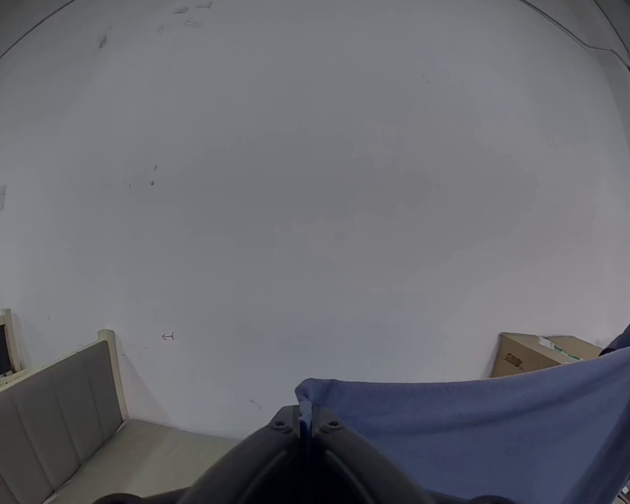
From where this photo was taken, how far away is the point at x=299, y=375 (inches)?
Around 32.8 inches.

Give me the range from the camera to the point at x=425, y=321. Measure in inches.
Around 33.4 inches.

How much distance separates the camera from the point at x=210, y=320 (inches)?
Around 32.5 inches.

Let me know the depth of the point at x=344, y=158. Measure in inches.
Around 33.4 inches.

